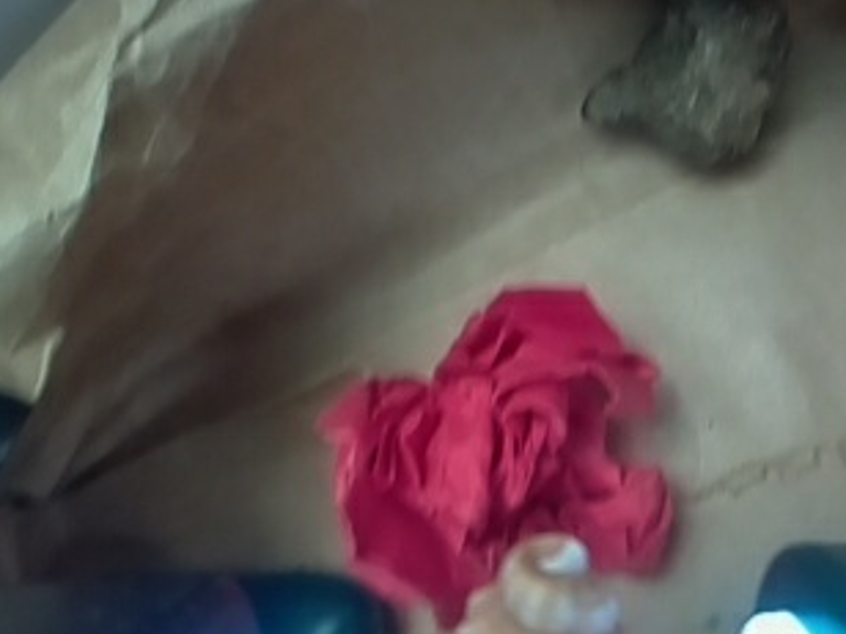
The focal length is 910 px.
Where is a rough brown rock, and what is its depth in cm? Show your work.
Location: (693, 69)
Edge pixels: (644, 35), (770, 123)
Apparent size = sqrt((770 - 644)**2 + (123 - 35)**2) = 154 px
Real size ~ 3.0 cm
Distance from the camera = focal length * real size / apparent size = 910 * 3.0 / 154 = 17.7 cm
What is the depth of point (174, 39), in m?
0.126
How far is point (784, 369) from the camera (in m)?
0.188
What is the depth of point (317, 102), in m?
0.172
